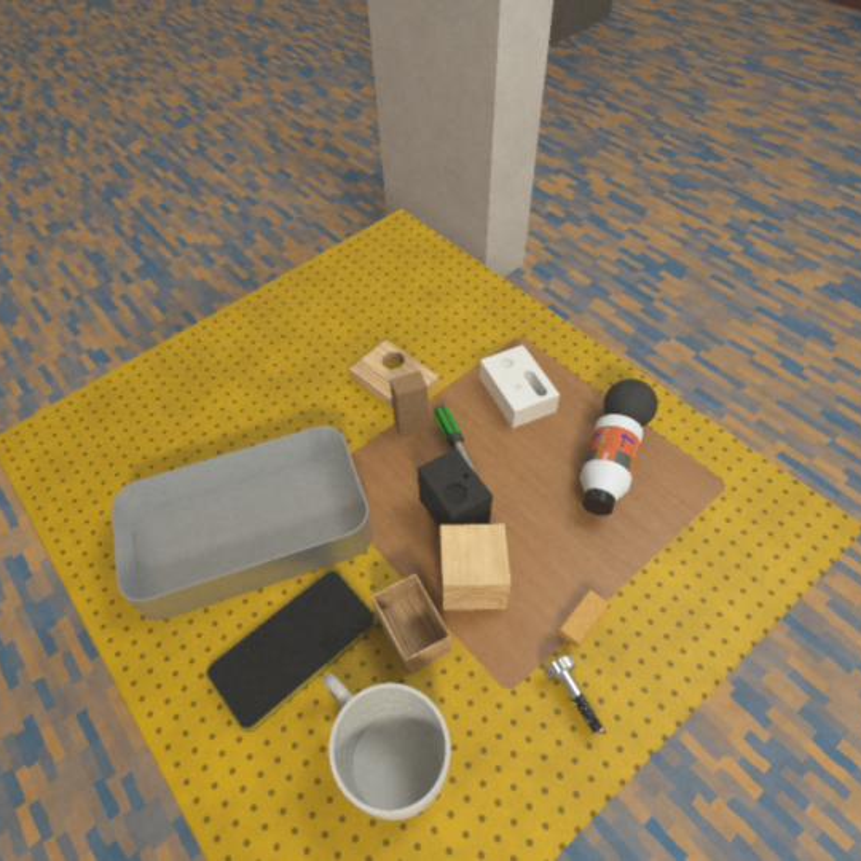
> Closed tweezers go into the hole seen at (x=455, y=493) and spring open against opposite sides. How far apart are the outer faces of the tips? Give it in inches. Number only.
0.9
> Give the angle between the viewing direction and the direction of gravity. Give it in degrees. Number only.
36
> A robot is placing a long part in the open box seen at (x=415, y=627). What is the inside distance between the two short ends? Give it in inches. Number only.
2.5
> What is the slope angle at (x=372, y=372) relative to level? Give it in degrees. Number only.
1
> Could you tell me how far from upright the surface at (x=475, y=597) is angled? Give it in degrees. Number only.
0
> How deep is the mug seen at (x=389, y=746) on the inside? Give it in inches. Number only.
2.9
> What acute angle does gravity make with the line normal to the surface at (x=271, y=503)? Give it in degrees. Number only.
0
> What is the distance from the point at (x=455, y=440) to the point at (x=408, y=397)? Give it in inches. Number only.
2.9
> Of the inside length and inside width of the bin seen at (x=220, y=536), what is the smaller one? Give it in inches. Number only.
5.3
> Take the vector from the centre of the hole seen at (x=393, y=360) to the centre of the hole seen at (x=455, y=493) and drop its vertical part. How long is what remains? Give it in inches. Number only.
9.1
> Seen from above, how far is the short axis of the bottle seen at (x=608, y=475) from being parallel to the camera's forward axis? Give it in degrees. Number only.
69
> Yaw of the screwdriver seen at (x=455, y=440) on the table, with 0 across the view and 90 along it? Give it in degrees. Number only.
69
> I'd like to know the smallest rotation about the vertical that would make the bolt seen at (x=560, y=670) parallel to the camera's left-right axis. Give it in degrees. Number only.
63
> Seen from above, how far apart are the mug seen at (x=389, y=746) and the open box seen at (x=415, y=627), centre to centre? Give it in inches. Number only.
4.5
